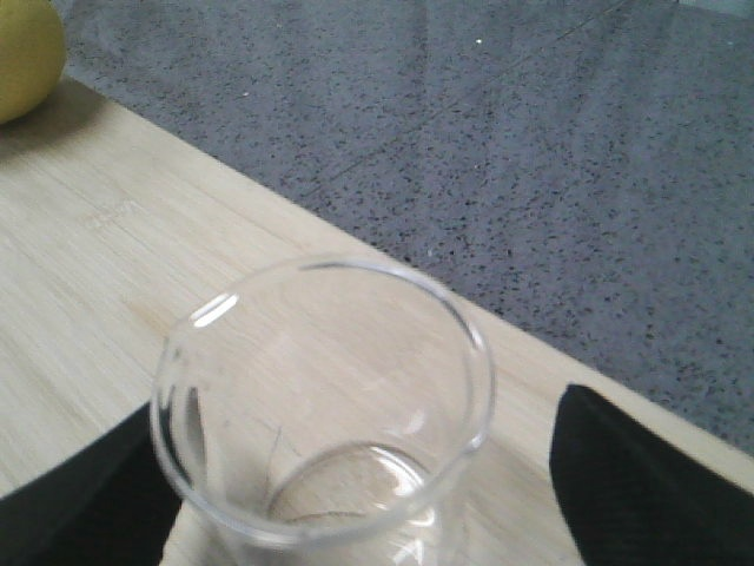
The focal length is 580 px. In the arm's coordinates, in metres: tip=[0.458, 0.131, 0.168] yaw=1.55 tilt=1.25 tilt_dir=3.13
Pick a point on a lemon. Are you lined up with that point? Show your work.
Lemon: pixel (32, 44)
Going straight down, the gripper lands at: (389, 487)
Error right in the picture ~ -0.136 m
Error up in the picture ~ 0.170 m
Picture right, in the arm's axes = (cos(yaw), sin(yaw)) = (cos(1.55), sin(1.55)) = (0.021, 1.000)
Picture up, in the arm's axes = (-sin(yaw), cos(yaw)) = (-1.000, 0.021)
Move = error right * picture right + error up * picture up = -0.136 * (0.021, 1.000) + 0.170 * (-1.000, 0.021) = (-0.173, -0.132) m
New position = tip + move = (0.458, 0.131) + (-0.173, -0.132) = (0.285, -0.001) m
Distance to move = sqrt((-0.173)**2 + (-0.132)**2) = 0.218 m
Lined up (within 0.02 m)? 0.218 >= 0.02, so no
